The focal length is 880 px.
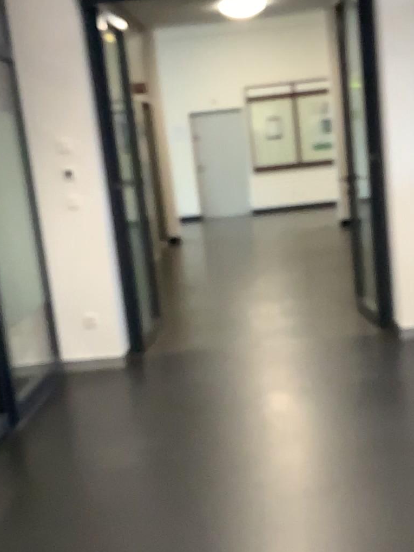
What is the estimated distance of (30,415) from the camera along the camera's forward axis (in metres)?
4.92

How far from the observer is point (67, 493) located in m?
3.81

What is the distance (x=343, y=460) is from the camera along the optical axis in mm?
3786

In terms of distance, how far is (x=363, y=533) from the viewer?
3.08m

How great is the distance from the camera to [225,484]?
3687 mm
